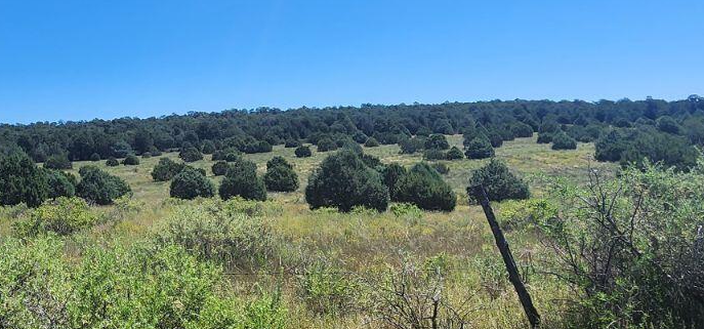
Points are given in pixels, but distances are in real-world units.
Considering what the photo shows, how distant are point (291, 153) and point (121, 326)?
4713 centimetres

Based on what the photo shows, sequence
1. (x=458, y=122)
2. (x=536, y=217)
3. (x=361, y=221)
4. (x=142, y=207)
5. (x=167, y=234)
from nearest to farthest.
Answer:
(x=536, y=217) → (x=167, y=234) → (x=361, y=221) → (x=142, y=207) → (x=458, y=122)

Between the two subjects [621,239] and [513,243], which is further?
[513,243]

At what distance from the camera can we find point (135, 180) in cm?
3390

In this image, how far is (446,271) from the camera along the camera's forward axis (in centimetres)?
858

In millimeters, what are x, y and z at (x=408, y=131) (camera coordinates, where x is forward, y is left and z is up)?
(65073, -5337, 3559)

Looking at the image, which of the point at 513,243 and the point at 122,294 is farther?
the point at 513,243

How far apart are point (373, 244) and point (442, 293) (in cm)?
671

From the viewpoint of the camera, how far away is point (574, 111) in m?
84.2

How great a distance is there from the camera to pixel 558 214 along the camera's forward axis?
665 centimetres

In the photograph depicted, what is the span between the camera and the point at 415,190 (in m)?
27.5

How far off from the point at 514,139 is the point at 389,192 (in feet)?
114

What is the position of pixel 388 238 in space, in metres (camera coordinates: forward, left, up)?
(13.66, -0.68, -1.77)

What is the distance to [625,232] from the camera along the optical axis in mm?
5972

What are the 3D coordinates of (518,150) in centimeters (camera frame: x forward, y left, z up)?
(5141, -1314, 113)

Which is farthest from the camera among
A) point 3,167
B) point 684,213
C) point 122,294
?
point 3,167

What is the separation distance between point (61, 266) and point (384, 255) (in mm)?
7998

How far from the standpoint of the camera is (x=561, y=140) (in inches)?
2106

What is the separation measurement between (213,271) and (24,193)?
24.8 m

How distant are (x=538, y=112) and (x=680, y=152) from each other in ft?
144

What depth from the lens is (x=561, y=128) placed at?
6330cm

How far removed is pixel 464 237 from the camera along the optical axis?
14488 mm

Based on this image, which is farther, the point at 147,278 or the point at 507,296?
the point at 507,296
